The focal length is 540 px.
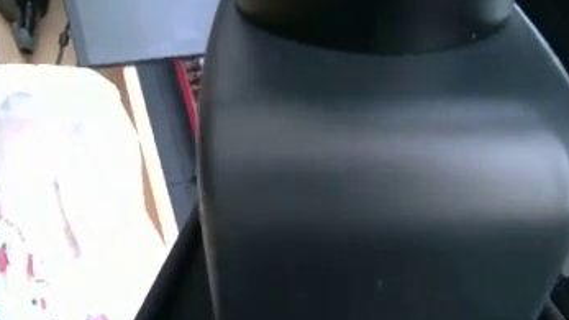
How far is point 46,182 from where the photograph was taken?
0.702 m

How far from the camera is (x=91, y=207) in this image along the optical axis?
0.686 m

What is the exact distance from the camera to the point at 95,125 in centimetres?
65.5

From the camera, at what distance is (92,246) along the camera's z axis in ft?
2.218

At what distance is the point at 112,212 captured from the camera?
0.666 m

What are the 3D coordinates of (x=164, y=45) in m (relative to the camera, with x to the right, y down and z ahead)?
(-0.194, -0.185, 0.892)

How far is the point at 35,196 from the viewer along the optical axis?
689 mm

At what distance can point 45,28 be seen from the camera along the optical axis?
0.991 meters

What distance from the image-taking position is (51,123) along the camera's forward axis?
0.650 metres

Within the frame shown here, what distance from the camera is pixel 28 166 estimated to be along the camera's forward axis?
67.3 centimetres
